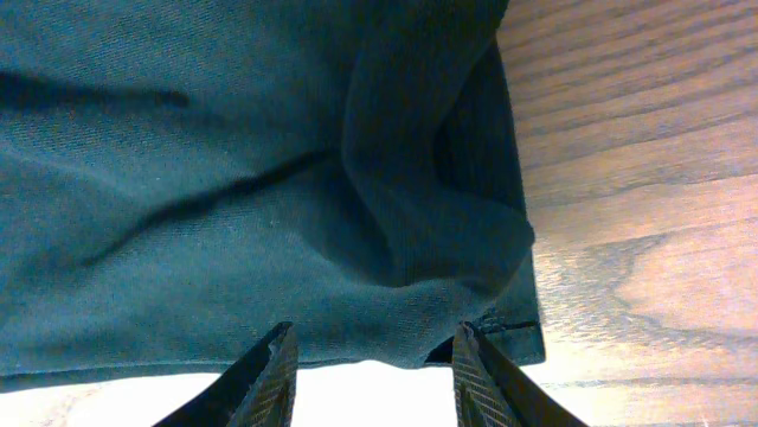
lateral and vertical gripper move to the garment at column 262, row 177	37 millimeters to the left and 29 millimeters up
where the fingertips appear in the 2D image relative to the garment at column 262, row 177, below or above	below
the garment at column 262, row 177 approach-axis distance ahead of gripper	46 millimeters
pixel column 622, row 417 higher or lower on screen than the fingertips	lower
